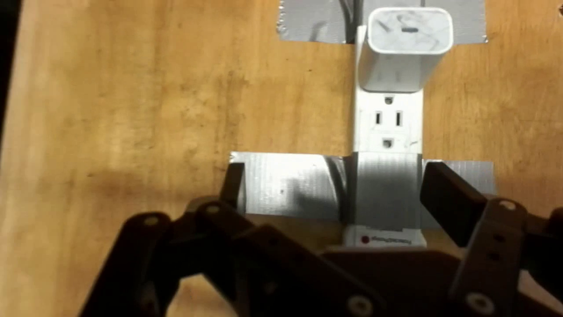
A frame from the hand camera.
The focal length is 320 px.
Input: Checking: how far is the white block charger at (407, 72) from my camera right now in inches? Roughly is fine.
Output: 7
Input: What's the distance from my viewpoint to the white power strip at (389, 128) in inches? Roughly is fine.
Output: 8
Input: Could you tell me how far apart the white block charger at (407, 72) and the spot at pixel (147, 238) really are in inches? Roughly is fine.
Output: 6
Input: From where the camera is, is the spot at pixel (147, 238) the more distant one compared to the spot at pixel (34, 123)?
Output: nope
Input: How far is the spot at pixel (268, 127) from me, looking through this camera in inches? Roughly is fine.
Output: 10
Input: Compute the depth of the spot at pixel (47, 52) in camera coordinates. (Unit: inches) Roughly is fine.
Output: 11
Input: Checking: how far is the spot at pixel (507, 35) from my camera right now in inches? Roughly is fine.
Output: 9
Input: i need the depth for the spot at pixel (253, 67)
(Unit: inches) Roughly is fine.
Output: 10
